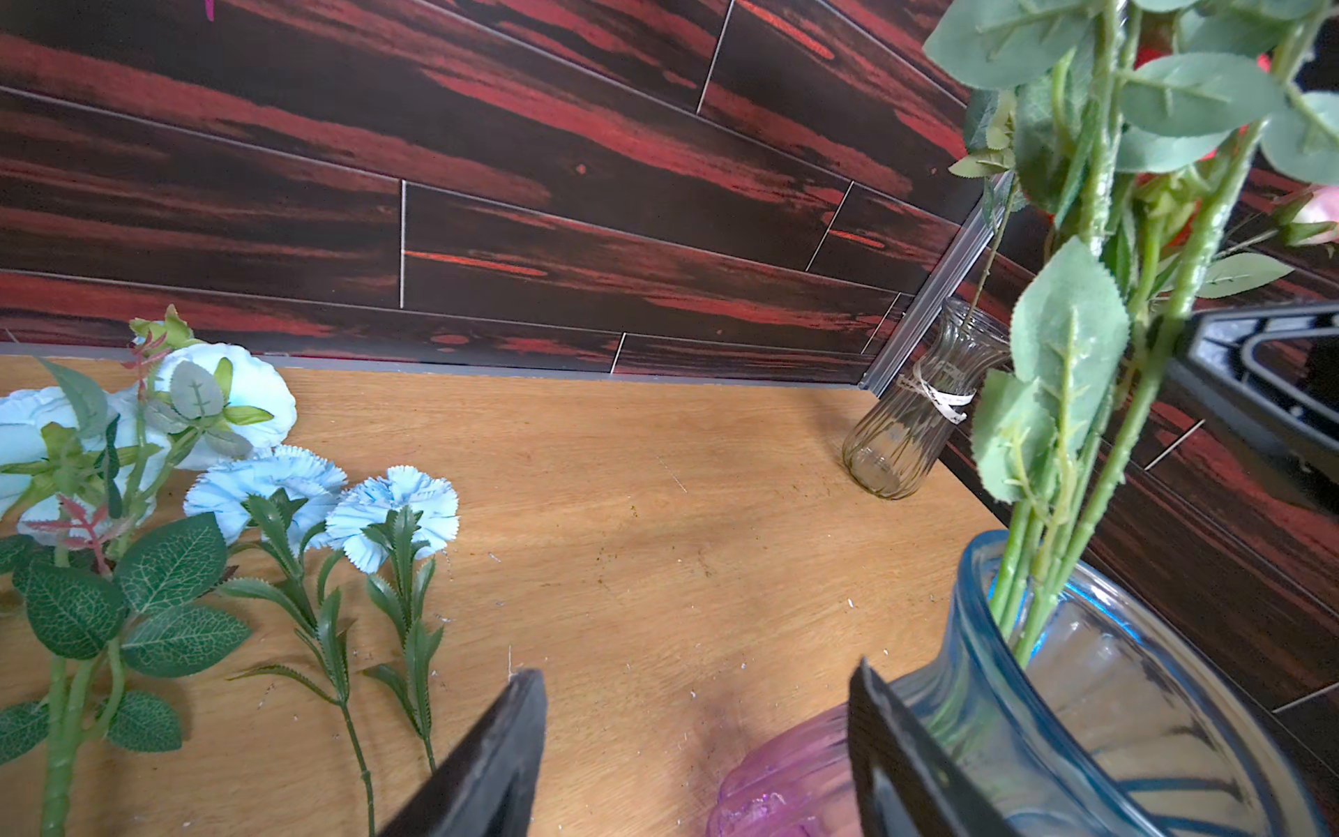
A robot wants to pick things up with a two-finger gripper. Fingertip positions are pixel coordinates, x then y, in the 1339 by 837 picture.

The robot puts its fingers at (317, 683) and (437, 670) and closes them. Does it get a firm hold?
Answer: No

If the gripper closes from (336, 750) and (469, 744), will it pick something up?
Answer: No

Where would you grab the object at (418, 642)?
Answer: [[372, 668], [460, 670]]

